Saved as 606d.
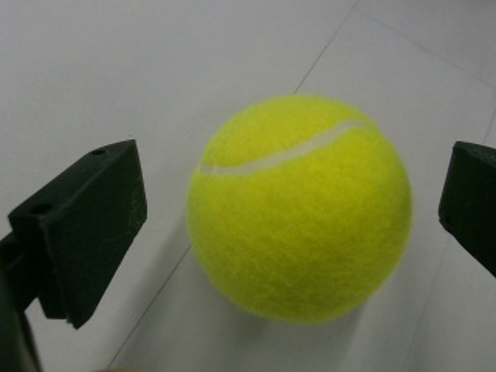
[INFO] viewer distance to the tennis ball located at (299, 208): 73 mm
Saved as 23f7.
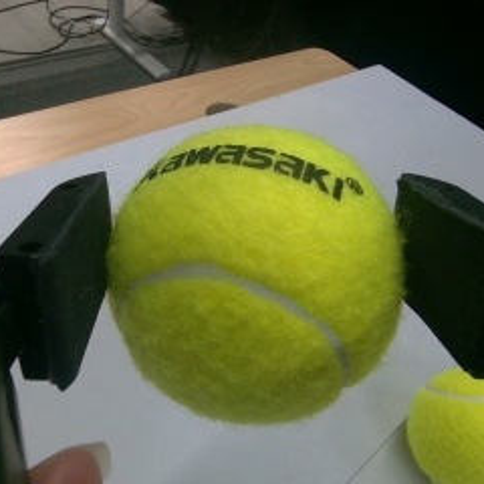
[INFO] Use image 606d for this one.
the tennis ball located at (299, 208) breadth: 56 mm
